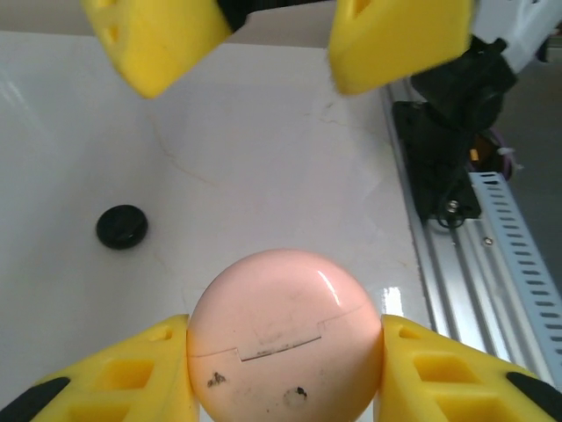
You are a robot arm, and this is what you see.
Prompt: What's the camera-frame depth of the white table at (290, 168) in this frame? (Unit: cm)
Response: 42.0 cm

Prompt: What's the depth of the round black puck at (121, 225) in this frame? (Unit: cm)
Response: 34.0 cm

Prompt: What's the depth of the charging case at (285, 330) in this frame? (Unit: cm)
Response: 7.8 cm

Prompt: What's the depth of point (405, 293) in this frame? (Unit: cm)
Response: 33.0 cm

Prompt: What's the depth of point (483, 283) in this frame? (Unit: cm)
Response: 33.9 cm

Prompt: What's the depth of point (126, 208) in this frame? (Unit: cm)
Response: 35.2 cm

